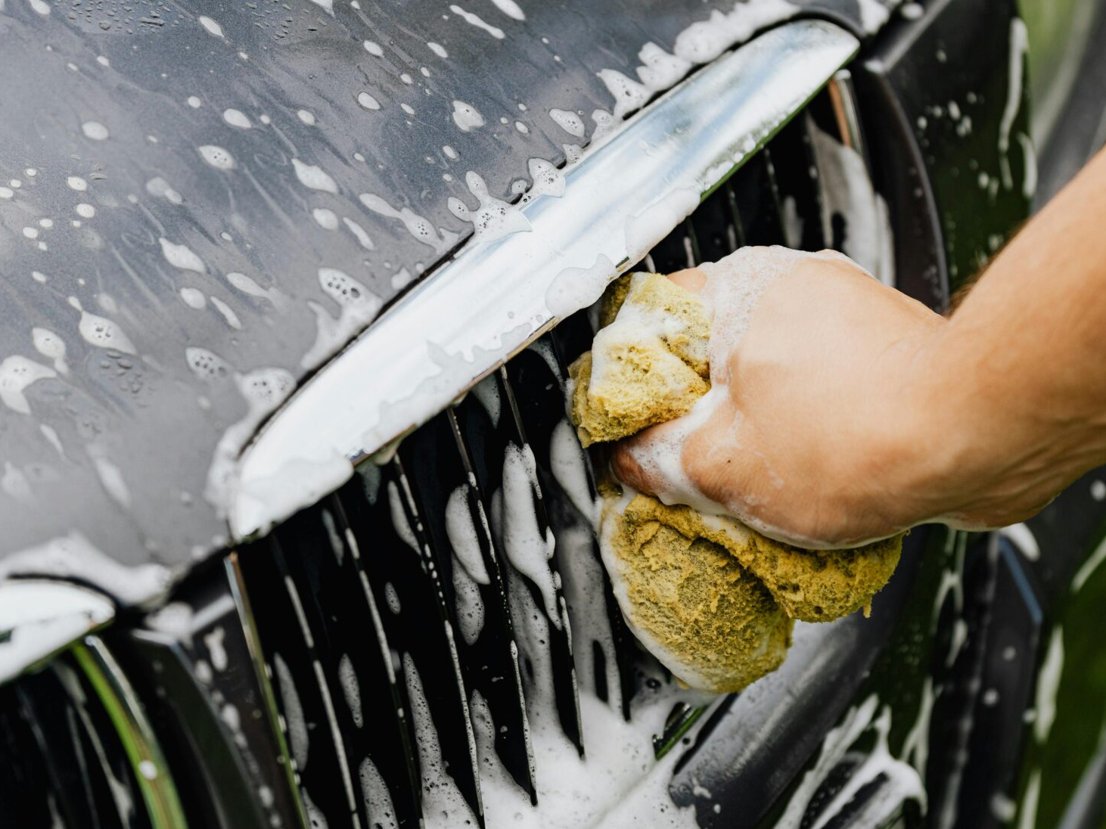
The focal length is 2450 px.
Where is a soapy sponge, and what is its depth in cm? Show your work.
Position in the image: (690, 549)
Edges: (604, 298), (767, 669)
Apparent span = √((767 − 604)² + (669 − 298)²) = 405 px
Physical span ≈ 15.4 cm
Distance = focal length × physical span ÷ apparent span = 2450 × 15.4 ÷ 405 = 93.2 cm
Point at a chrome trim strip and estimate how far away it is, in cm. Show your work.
Position in the image: (533, 268)
Edges: (231, 513), (841, 30)
Apparent span = √((841 − 231)² + (513 − 30)²) = 778 px
Physical span ≈ 28.2 cm
Distance = focal length × physical span ÷ apparent span = 2450 × 28.2 ÷ 778 = 88.8 cm
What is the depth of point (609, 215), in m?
0.91
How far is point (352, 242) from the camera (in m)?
0.88
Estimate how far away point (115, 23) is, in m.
0.90
